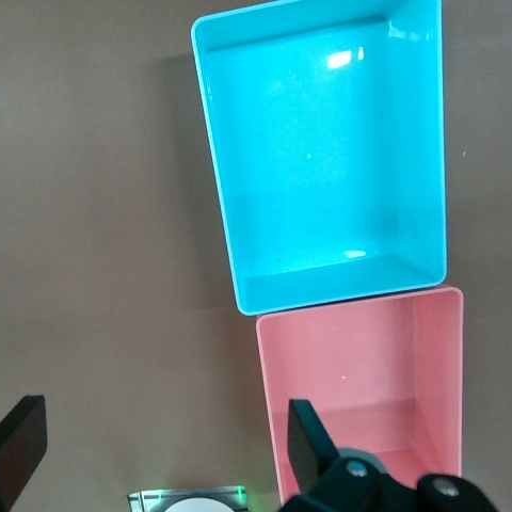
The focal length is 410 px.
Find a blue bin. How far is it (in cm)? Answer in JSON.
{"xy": [321, 90], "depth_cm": 50.9}
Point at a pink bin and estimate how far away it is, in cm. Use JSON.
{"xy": [377, 363], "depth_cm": 60.6}
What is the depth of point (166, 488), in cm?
67.8
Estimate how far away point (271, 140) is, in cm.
52.7
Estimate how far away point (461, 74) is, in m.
0.50
